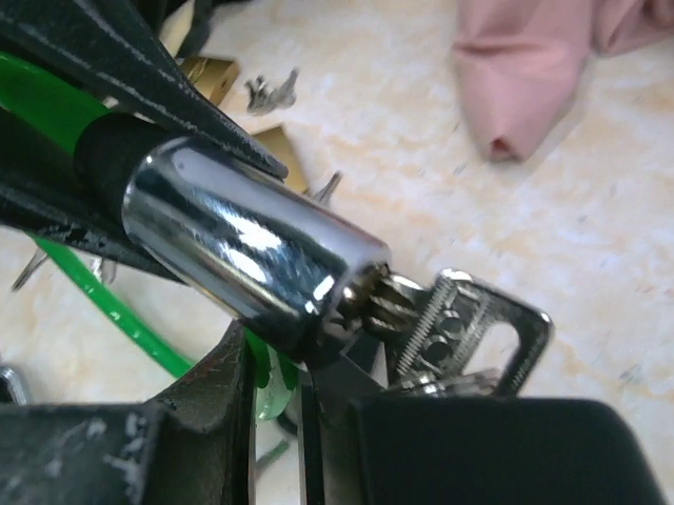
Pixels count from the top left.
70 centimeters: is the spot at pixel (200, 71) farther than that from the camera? No.
